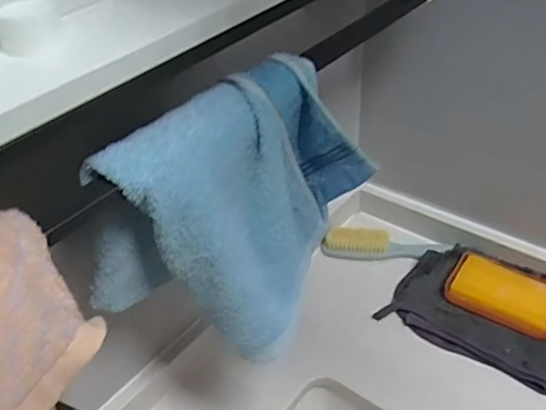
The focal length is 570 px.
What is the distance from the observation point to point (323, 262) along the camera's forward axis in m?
0.743

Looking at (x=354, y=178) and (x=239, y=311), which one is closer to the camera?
(x=239, y=311)

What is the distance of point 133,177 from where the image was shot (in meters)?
0.328

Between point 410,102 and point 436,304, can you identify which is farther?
point 410,102

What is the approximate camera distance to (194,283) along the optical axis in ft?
1.289

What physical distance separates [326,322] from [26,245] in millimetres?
454

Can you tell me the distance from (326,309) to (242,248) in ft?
1.052

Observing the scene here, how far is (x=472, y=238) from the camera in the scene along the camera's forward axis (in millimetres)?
723

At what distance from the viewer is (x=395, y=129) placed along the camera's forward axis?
33.38 inches

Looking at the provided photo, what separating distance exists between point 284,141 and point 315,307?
328mm

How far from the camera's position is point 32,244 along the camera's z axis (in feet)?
0.921

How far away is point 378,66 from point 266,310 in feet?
1.443

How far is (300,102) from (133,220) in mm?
150

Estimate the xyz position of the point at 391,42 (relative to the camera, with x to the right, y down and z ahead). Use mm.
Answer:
(143, -197, 706)

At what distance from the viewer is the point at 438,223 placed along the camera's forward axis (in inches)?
29.84

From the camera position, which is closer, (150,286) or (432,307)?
(150,286)

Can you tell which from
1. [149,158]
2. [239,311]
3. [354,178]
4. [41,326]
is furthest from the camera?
[354,178]

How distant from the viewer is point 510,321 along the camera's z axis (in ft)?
2.093

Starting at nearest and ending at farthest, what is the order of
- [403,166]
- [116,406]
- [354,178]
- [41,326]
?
[41,326], [354,178], [116,406], [403,166]

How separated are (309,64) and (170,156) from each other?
15.5 centimetres

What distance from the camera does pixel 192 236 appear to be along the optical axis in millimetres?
365

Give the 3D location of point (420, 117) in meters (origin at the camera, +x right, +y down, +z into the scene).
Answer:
(0.208, -0.124, 0.825)

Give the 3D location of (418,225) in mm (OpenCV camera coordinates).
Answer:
(196, 28, 788)
